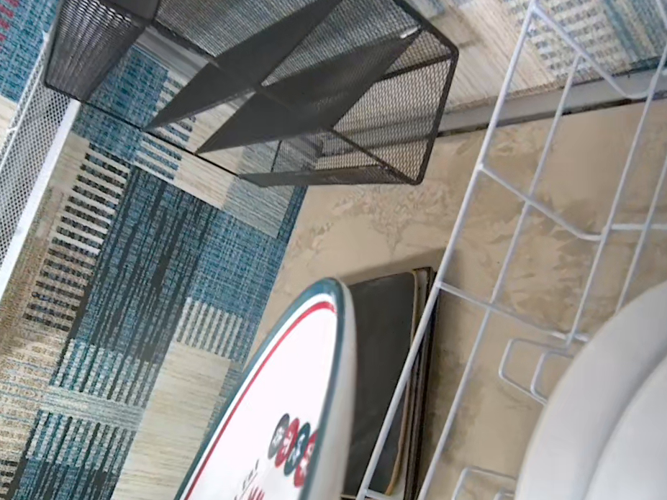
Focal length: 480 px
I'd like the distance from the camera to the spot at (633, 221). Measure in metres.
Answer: 0.366 m.
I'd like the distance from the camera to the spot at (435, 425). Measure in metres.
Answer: 0.425 m.
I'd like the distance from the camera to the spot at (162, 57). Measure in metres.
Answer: 0.724 m.
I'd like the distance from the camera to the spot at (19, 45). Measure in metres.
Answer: 0.637 m.
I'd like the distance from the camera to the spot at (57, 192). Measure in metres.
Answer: 0.662 m.
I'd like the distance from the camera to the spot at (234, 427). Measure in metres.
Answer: 0.243 m.
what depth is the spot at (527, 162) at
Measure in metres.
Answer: 0.465 m.
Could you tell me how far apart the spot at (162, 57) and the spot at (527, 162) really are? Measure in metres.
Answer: 0.530 m.
